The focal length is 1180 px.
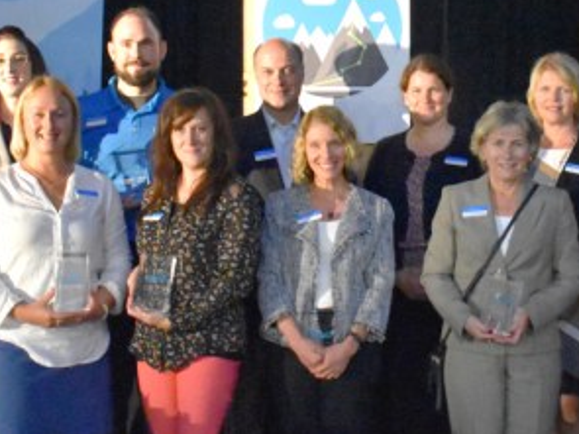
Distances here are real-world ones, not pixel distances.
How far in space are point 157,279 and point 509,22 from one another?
525cm

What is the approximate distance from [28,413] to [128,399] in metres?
0.80

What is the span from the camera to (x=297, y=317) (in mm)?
3382

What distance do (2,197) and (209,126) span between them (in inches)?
23.0

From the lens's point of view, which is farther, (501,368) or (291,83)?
(291,83)

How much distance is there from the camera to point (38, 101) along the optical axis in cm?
333

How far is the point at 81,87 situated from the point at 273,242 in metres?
3.93

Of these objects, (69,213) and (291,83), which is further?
(291,83)

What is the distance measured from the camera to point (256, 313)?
12.0 feet

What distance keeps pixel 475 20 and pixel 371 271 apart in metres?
4.91

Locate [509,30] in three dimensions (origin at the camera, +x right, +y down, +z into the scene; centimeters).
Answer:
(150, -127, 800)

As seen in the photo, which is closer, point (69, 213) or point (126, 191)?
point (69, 213)

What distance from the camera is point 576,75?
362 cm

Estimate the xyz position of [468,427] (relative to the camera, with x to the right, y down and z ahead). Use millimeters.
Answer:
(508, 599, 3331)

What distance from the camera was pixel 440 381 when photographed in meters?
3.45

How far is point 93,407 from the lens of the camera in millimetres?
3317

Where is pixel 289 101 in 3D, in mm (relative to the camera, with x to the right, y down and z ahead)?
(2, -381, 3926)

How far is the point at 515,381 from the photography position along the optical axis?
3290 mm

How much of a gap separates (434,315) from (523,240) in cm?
60

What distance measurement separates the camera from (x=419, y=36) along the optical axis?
7936 mm

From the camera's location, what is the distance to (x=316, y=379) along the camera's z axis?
11.1ft
